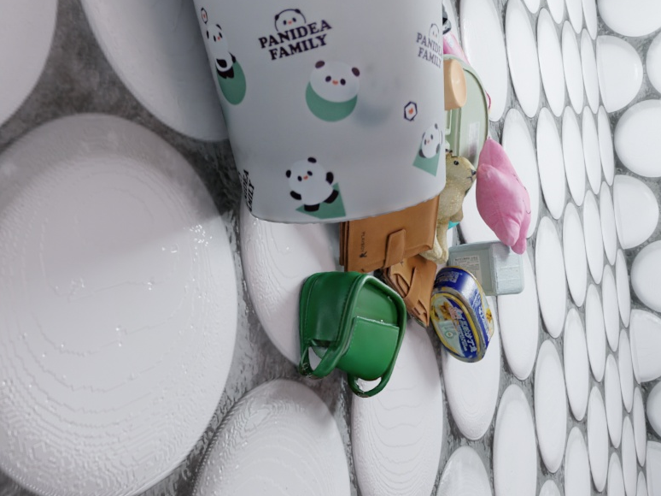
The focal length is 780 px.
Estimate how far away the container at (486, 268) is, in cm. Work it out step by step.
Edge pixels: (446, 264), (523, 264)
Real size ≈ 11.9 cm
Apparent size = 523 - 446 = 77 px
Depth = focal length * real size / apparent size = 780 * 11.9 / 77 = 120.5 cm
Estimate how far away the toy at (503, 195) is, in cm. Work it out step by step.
Edge pixels: (490, 137), (520, 254)
Real size ≈ 17.5 cm
Apparent size = sqrt((520 - 490)^2 + (254 - 137)^2) = 121 px
Depth = focal length * real size / apparent size = 780 * 17.5 / 121 = 112.8 cm
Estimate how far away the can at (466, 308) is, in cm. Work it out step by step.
Edge pixels: (444, 266), (477, 361)
Real size ≈ 14.3 cm
Apparent size = sqrt((477 - 444)^2 + (361 - 266)^2) = 101 px
Depth = focal length * real size / apparent size = 780 * 14.3 / 101 = 110.4 cm
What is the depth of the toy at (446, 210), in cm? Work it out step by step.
Edge pixels: (463, 157), (435, 264)
Real size ≈ 14.7 cm
Apparent size = sqrt((463 - 435)^2 + (264 - 157)^2) = 111 px
Depth = focal length * real size / apparent size = 780 * 14.7 / 111 = 103.3 cm
